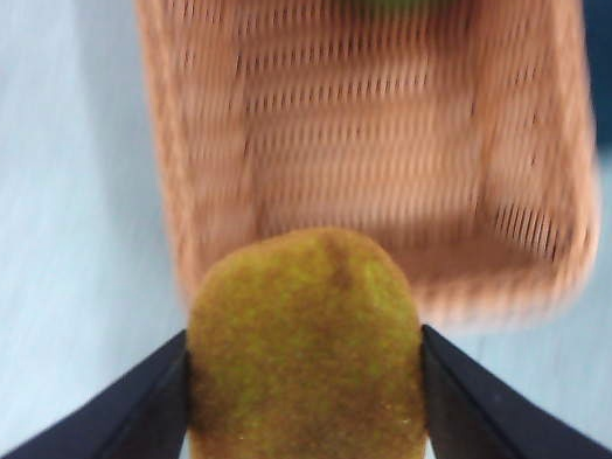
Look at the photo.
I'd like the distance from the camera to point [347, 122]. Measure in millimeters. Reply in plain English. 296 mm.
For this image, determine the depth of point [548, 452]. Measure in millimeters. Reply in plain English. About 74 mm.
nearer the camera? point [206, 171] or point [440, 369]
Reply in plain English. Point [440, 369], it seems.
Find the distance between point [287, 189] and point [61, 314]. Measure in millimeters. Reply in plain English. Just about 159 mm.
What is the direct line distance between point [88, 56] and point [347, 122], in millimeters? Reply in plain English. Somewhere around 159 mm.
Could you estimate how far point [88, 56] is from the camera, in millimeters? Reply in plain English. Looks like 314 mm.
